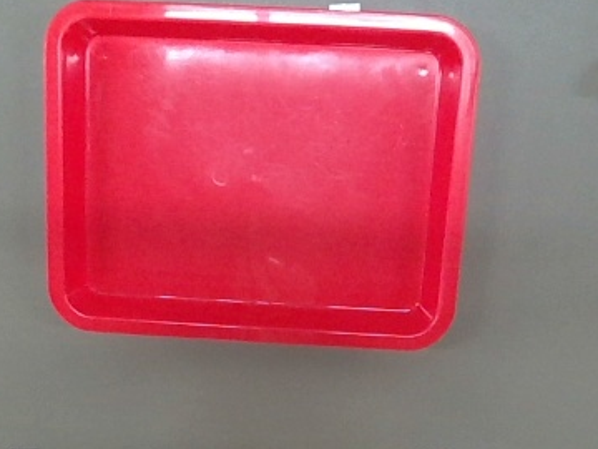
The actual distance between the spot at column 464, row 74 and the spot at column 555, row 256 is close to 18 centimetres.
The distance between the lens and the spot at column 555, row 256 is 55 centimetres.
distance from the spot at column 112, row 90 to the spot at column 419, row 394 is roughly 37 centimetres
The estimated depth of the spot at column 24, row 388 from the camera is 58 centimetres.
Behind the spot at column 464, row 74, at a greater camera distance, sits the spot at column 419, row 394, by 9 centimetres.
